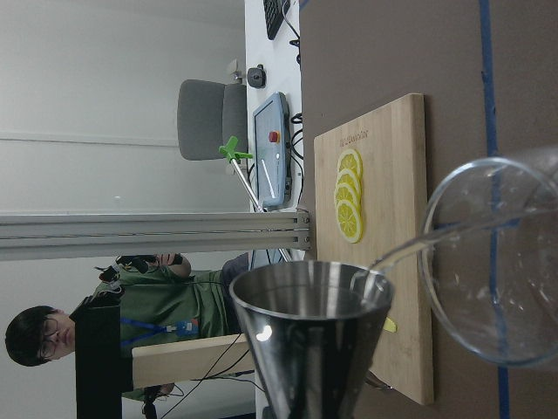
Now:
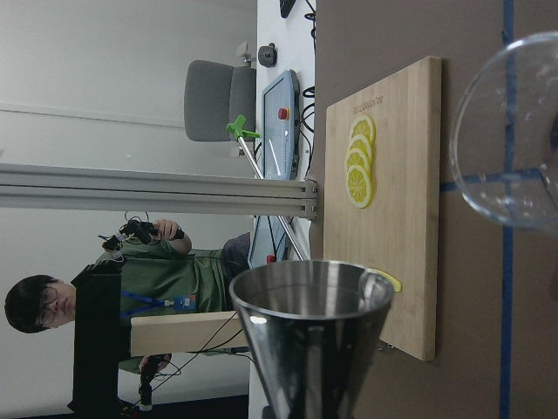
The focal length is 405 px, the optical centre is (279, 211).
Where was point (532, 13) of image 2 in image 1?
[510, 54]
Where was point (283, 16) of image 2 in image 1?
[270, 37]
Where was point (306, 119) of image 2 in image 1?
[296, 144]
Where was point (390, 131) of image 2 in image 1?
[376, 166]
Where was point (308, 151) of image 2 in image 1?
[300, 174]
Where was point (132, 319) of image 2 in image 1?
[134, 350]
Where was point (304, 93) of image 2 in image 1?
[293, 119]
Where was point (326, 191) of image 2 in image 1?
[318, 223]
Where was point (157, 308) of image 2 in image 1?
[159, 334]
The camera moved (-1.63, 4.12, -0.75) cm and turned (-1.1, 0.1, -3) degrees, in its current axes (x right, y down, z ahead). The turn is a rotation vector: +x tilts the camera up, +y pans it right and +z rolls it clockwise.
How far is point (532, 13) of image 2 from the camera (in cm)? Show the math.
Same point in image 1: (510, 54)
Lens distortion: small
Without the rotation = (510, 54) rotated by (1.1, -0.1, 3) degrees = (519, 58)
Shift in y = 58 - 13 = 45 px
Pixels from centre = 58 - 211 = -153 px
Depth = (focal length × move down - pixels from centre × move ahead) / shift = (405 × 4.12 - (-153) × (-0.75)) / 45 = (1668.6 - 114.75) / 45 = 1553.85 / 45 = 34.5 cm
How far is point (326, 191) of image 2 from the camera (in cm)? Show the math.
Same point in image 1: (318, 223)
Lens distortion: small
Without the rotation = (318, 223) rotated by (1.1, -0.1, 3) degrees = (317, 217)
Shift in y = 217 - 191 = 26 px
Pixels from centre = 217 - 211 = 6 px
Depth = (focal length × move down - pixels from centre × move ahead) / shift = (405 × 4.12 - 6 × (-0.75)) / 26 = (1668.6 - (-4.5)) / 26 = 1673.1 / 26 = 64.3 cm
